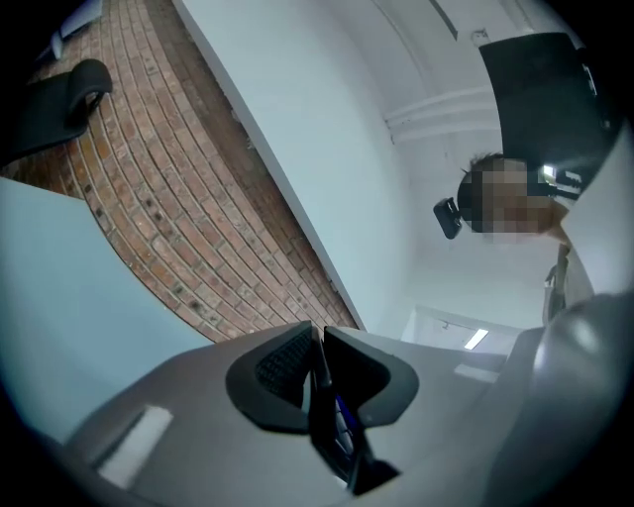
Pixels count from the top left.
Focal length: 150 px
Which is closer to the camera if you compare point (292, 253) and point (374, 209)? point (292, 253)
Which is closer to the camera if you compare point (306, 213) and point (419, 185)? point (306, 213)
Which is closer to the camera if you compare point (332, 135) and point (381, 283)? point (332, 135)
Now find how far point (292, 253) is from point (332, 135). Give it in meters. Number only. 0.67
